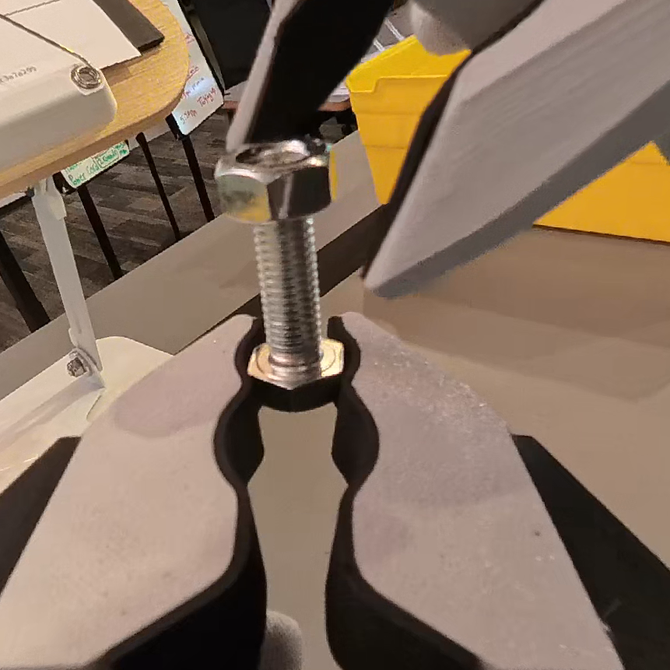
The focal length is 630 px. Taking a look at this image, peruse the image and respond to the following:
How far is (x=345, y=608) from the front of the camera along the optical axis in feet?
0.24

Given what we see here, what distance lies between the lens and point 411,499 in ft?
0.27

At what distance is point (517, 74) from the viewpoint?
7.1 centimetres

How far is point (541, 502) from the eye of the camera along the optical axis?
0.08 m

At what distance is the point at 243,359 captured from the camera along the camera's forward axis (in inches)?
4.42

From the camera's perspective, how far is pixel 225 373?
0.347 feet
